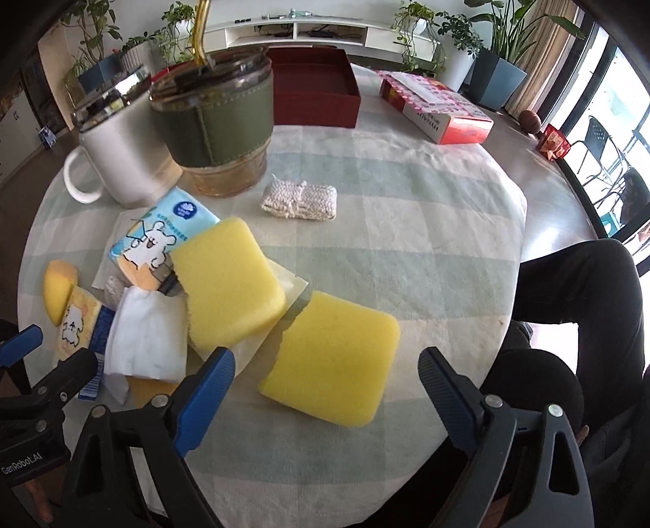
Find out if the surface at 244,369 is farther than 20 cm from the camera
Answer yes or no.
no

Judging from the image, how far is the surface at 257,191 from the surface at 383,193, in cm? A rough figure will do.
About 11 cm apart.

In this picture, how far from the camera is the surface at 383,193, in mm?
The depth is 203 mm.

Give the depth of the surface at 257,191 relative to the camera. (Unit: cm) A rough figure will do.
About 19 cm.

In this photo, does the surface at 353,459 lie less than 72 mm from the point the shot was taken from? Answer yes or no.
no

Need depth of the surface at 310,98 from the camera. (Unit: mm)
205 mm, roughly.

